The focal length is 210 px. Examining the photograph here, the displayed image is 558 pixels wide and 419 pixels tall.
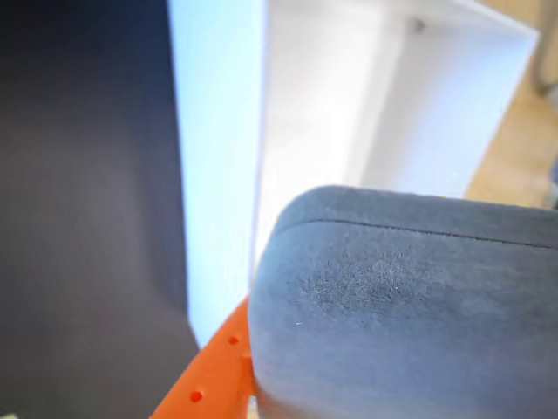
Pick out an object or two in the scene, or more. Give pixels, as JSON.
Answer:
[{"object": "usb", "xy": [400, 313]}]

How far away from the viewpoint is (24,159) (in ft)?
0.456
